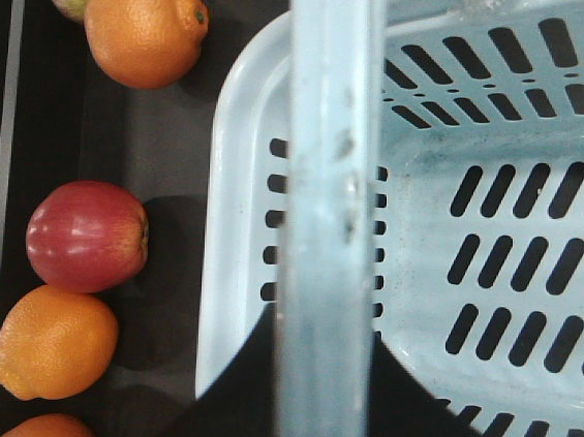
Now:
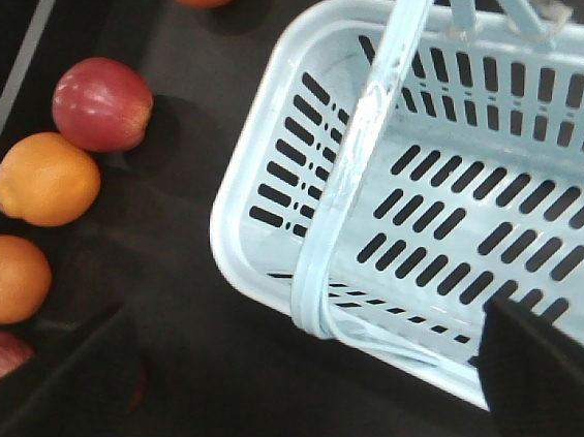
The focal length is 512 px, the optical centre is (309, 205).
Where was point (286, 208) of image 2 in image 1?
hidden
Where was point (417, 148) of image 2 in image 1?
[477, 170]
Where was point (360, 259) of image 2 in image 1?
[451, 350]
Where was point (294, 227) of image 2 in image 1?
hidden
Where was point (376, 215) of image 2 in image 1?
[452, 280]
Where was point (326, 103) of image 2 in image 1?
hidden
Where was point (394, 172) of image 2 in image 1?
[456, 212]
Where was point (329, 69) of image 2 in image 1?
hidden
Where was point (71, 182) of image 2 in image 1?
[79, 338]
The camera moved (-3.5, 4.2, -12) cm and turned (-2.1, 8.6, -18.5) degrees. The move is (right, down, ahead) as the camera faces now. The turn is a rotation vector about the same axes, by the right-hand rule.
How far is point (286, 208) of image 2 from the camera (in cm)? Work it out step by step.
Match in image 1: hidden, so can't triangulate
Depth ≈ 37.4 cm
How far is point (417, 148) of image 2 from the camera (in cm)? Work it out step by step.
Match in image 1: (477, 170)
Lens distortion: small
Without the rotation = (477, 170) rotated by (2.1, -8.6, 18.5) degrees = (402, 194)
Disparity in y = 194 - 148 = 46 px
Pixels from centre = 194 - 205 = -11 px
Depth = (focal length · move down - pixels from centre · move ahead) / disparity = (512 · 4.2 - (-11) · (-12)) / 46 = (2150.4 - 132) / 46 = 2018.4 / 46 = 43.9 cm
